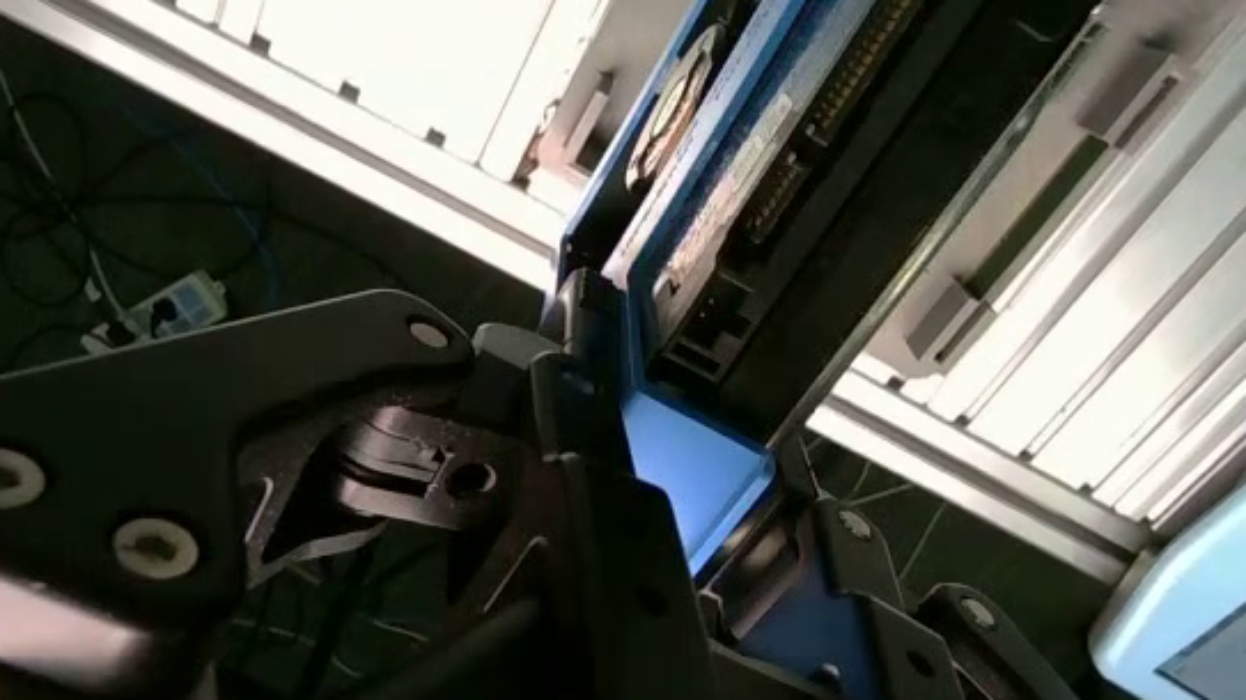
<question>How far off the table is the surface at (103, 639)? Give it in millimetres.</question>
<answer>approx. 348 millimetres</answer>
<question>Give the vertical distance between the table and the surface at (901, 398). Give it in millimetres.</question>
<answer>approx. 0 millimetres</answer>
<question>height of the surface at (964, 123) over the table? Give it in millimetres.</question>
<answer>approx. 276 millimetres</answer>
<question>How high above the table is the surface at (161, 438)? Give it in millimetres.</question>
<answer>approx. 330 millimetres</answer>
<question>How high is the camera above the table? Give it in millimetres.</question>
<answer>approx. 394 millimetres</answer>
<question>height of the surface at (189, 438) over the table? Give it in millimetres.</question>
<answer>approx. 328 millimetres</answer>
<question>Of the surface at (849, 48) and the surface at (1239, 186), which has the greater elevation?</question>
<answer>the surface at (849, 48)</answer>
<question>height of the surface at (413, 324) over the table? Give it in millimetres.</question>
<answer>approx. 291 millimetres</answer>
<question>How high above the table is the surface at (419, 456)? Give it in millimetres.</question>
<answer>approx. 303 millimetres</answer>
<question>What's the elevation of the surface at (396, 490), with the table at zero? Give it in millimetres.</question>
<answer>approx. 305 millimetres</answer>
